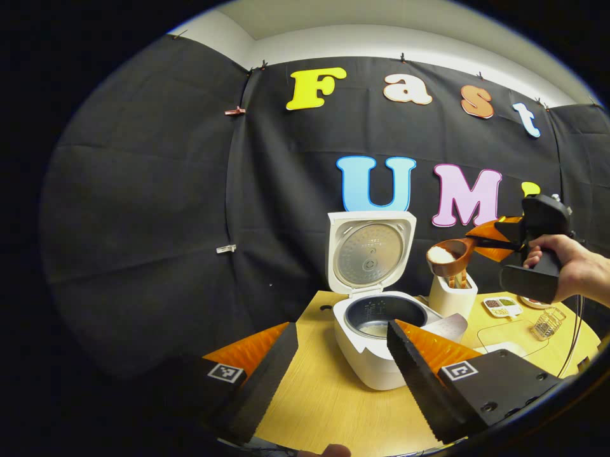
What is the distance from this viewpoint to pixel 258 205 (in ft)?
2.98

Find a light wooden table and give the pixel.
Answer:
(323,406)

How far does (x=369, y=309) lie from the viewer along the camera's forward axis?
0.52 m

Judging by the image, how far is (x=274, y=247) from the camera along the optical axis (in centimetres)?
92.9

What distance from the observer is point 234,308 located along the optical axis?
911 millimetres

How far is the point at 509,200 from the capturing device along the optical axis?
0.57 metres

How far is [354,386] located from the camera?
1.068 ft

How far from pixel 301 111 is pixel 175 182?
2.081ft

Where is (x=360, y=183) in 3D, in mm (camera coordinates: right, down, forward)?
(222, -213, 787)

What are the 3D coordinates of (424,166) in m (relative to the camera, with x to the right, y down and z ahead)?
(0.486, -0.301, 0.701)

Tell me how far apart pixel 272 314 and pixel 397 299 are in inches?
28.35

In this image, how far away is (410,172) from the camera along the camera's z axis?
0.72 metres

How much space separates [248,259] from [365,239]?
0.64m

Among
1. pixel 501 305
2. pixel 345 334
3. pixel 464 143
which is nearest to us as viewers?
pixel 345 334

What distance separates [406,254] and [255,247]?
2.192 feet

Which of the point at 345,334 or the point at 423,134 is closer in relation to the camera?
the point at 345,334

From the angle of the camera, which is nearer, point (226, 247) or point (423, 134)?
point (423, 134)

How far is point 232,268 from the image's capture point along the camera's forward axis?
927 millimetres
